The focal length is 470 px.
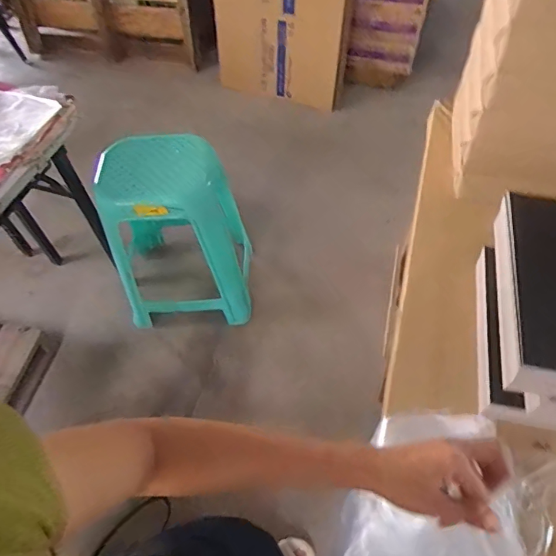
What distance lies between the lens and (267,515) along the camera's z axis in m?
1.406

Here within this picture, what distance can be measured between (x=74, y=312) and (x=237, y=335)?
871 millimetres

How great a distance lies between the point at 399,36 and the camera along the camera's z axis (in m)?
2.428

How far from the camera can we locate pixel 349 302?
1994mm

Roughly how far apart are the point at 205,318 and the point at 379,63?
1.726m

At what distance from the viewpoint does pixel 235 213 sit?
1.611 meters

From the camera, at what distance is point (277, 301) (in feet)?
6.873

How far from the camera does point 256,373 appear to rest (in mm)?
1767

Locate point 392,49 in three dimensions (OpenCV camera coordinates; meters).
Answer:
(0.614, -1.230, 2.526)

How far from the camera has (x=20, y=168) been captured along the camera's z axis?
117.6 cm

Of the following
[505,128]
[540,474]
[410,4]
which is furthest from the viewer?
[410,4]

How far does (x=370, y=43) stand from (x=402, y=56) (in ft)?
0.613

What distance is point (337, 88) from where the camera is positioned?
271.5 cm

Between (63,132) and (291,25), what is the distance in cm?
168.2

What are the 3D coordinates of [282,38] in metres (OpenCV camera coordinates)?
(0.027, -1.295, 2.536)

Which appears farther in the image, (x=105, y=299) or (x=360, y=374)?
(x=105, y=299)

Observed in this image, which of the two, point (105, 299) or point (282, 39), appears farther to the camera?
point (282, 39)

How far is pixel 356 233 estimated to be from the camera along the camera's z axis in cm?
216.8

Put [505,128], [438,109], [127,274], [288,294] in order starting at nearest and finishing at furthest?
[505,128], [438,109], [127,274], [288,294]

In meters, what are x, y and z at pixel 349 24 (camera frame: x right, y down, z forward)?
(0.376, -1.337, 2.474)

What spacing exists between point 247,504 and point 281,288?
937 mm

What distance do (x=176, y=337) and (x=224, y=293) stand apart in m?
0.304

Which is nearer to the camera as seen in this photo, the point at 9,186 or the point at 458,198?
the point at 458,198
